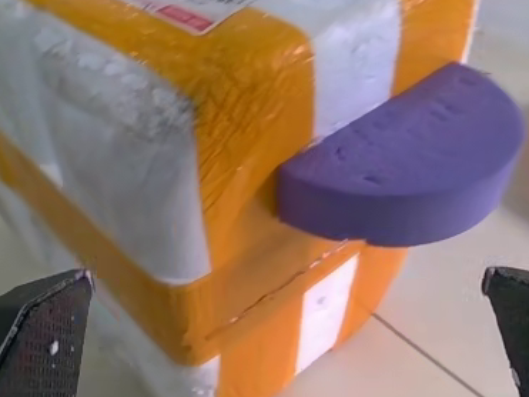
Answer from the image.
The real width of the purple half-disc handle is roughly 4.7 cm.
